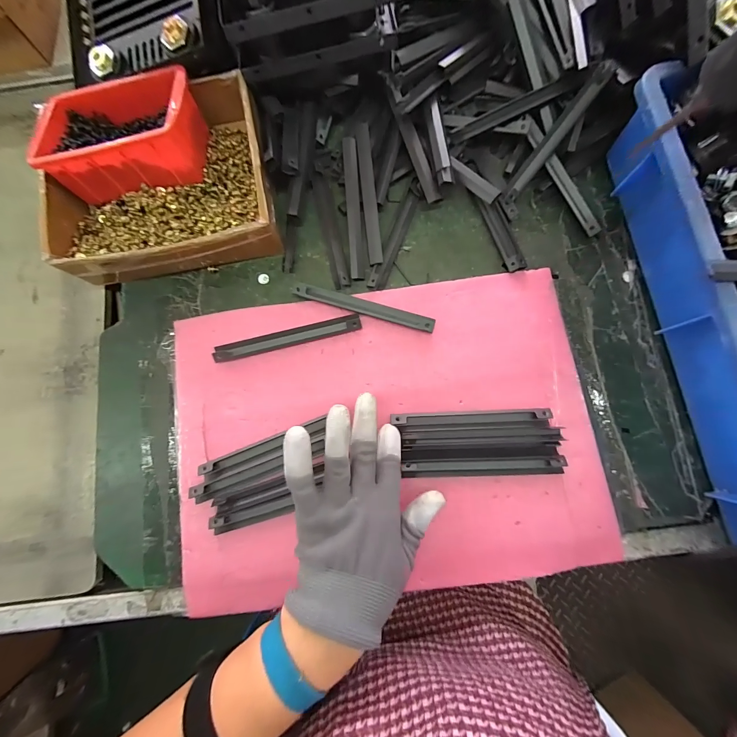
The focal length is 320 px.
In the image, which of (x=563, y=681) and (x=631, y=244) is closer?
(x=563, y=681)

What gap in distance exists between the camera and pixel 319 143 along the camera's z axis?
358 mm

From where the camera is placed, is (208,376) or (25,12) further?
(25,12)

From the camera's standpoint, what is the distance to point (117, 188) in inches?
12.57

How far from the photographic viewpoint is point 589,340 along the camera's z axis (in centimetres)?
32.0

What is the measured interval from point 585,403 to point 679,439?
0.090 meters

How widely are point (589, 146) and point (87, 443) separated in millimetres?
596

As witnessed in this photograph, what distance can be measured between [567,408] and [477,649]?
0.734 feet

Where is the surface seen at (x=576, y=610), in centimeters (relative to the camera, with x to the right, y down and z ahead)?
(60.2, 69.8, 93.2)

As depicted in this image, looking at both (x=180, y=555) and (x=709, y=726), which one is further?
(x=709, y=726)

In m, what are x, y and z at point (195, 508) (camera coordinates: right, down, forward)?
(-0.161, 0.130, 0.300)

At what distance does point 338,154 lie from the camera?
1.125ft

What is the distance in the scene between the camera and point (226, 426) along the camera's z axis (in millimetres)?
313

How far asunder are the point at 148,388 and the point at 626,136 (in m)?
0.545

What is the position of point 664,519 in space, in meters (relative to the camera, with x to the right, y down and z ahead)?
(0.266, 0.135, 0.289)

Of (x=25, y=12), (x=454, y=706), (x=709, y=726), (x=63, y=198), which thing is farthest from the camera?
(x=709, y=726)

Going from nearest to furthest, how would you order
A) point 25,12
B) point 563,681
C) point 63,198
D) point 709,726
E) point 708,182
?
1. point 563,681
2. point 708,182
3. point 63,198
4. point 25,12
5. point 709,726

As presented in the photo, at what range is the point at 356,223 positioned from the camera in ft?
1.102

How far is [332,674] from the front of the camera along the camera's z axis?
0.206 metres

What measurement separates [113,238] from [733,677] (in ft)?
5.359

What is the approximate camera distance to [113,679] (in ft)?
2.815

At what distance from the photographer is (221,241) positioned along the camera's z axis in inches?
11.86

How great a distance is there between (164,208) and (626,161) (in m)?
0.466
